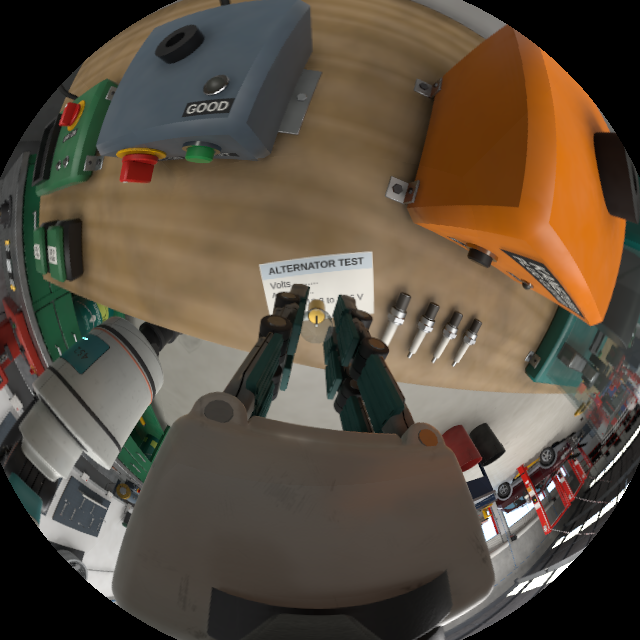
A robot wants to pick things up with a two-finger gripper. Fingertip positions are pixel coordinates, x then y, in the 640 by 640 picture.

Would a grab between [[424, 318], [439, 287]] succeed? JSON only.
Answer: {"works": false, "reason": "finger_hits_object"}

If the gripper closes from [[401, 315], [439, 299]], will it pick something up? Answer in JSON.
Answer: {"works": false, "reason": "blocked"}

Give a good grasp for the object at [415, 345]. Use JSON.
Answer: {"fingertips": [[405, 326], [427, 334]]}

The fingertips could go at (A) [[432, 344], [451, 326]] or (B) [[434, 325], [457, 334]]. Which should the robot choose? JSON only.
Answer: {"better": "B", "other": "finger_hits_object"}

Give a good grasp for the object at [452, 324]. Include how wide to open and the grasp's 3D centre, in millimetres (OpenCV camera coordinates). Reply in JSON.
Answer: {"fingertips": [[431, 326], [461, 331]], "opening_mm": 58, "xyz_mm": [178, 13, 259]}

